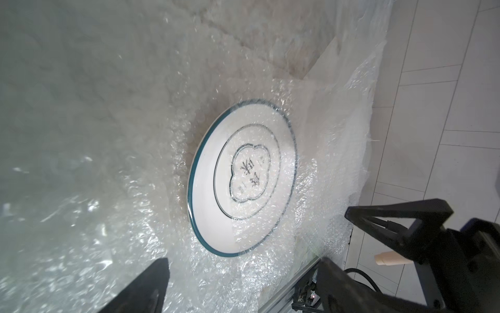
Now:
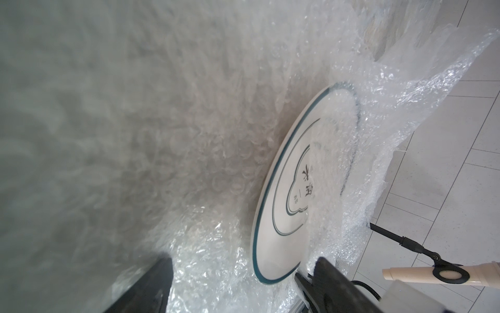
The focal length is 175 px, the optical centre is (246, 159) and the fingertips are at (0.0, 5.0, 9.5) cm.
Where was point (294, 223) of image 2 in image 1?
[247, 209]
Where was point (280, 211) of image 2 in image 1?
[225, 199]
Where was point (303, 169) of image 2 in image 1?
[241, 165]
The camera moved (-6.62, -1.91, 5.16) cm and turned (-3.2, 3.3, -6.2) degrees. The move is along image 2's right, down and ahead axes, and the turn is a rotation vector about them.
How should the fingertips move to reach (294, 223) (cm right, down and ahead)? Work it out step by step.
Same point in image 1: (247, 209)
Lens distortion: small
Without the rotation = (247, 209) rotated by (3.2, -3.3, 6.2) degrees = (232, 198)
Disparity in x = 232 - 294 = -62 px
Pixels from centre = 232 - 246 = -14 px
Depth = (focal length * move right - pixels from centre * move ahead) / disparity = (175 * (-6.62) - (-14) * 5.16) / (-62) = (-1158.5 - (-72.24)) / (-62) = -1086.26 / (-62) = 17.5 cm
Right of the camera: about 4.9 cm
Down from the camera: about 6.0 cm
From the fingertips = (right, down, depth) - fingertips = (4.9, 6.0, 17.5) - (0.0, 5.0, 9.5) = (4.9, 1.0, 8.0) cm
Between the fingers? no
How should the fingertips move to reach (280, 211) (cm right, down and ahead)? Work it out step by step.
Same point in image 1: (225, 199)
Lens distortion: small
Without the rotation = (225, 199) rotated by (3.2, -3.3, 6.2) degrees = (211, 186)
Disparity in x = 211 - 280 = -69 px
Pixels from centre = 211 - 246 = -35 px
Depth = (focal length * move right - pixels from centre * move ahead) / disparity = (175 * (-6.62) - (-35) * 5.16) / (-69) = (-1158.5 - (-180.6)) / (-69) = -977.9 / (-69) = 14.2 cm
Right of the camera: about 2.8 cm
Down from the camera: about 3.9 cm
From the fingertips = (right, down, depth) - fingertips = (2.8, 3.9, 14.2) - (0.0, 5.0, 9.5) = (2.8, -1.1, 4.7) cm
Between the fingers? no
